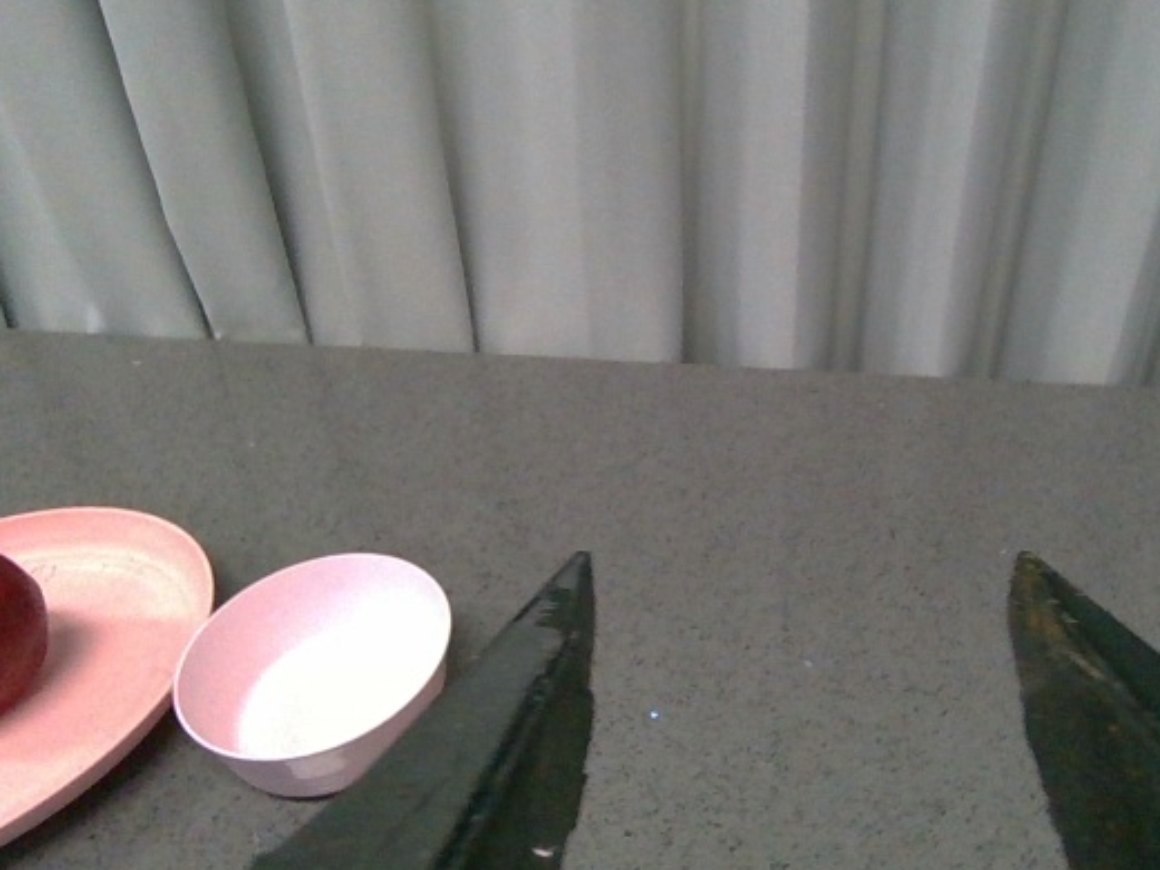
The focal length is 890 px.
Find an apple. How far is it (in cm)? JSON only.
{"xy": [21, 596], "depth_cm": 42.6}
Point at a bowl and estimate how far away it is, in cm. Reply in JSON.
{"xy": [313, 670], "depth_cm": 44.8}
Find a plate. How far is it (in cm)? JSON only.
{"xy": [123, 576], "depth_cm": 50.8}
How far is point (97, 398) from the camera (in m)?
0.683
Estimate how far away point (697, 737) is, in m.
0.421
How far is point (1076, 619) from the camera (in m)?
0.086
